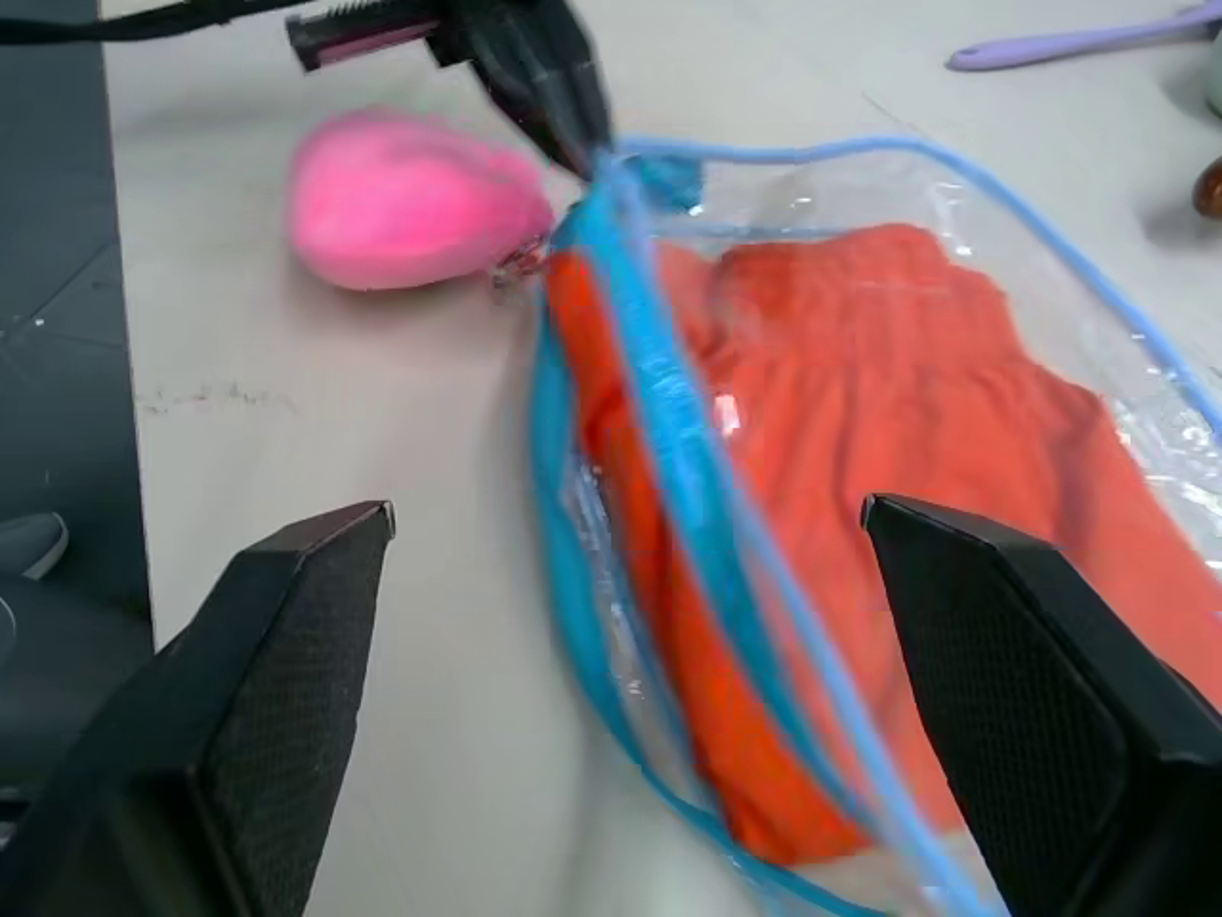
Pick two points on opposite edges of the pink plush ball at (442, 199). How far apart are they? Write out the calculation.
Physical size ≈ 8.6 cm
Edge pixels: (291, 199), (545, 199)
Size in the image = 545 - 291 = 254 px
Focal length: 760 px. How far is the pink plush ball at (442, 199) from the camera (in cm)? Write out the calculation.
Distance from the camera = focal length * physical size / size in the image = 760 * 8.6 / 254 = 25.7 cm
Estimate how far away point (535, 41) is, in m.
0.22
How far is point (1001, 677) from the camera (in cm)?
7.1
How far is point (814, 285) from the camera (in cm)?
27.1
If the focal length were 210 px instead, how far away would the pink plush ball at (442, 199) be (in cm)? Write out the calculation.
Distance from the camera = focal length * physical size / size in the image = 210 * 8.6 / 254 = 7.1 cm
